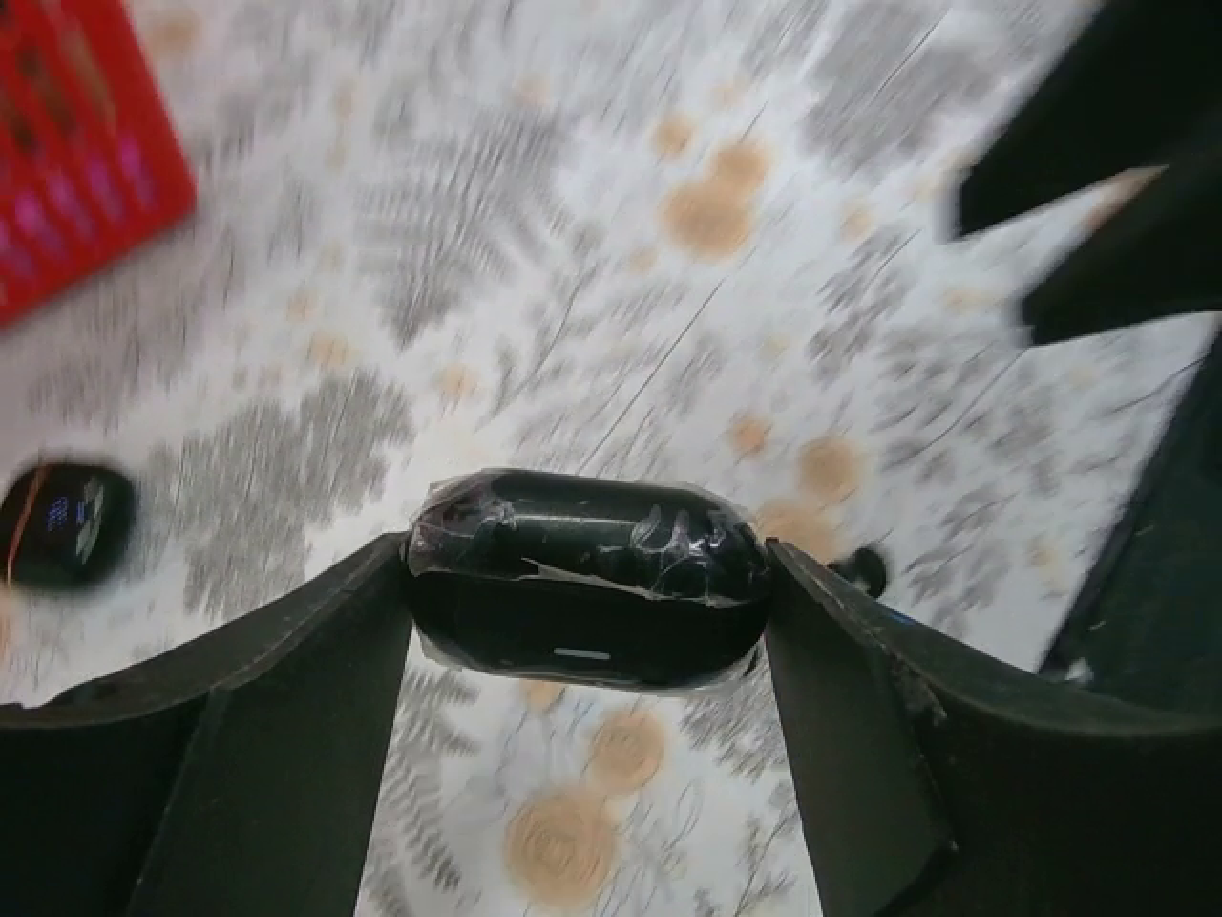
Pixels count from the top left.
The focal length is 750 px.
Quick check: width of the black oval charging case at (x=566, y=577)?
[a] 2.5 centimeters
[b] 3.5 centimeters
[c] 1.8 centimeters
[b]
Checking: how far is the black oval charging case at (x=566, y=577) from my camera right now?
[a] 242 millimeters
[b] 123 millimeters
[b]
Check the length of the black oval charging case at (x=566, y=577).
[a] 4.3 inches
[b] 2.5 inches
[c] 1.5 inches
[b]
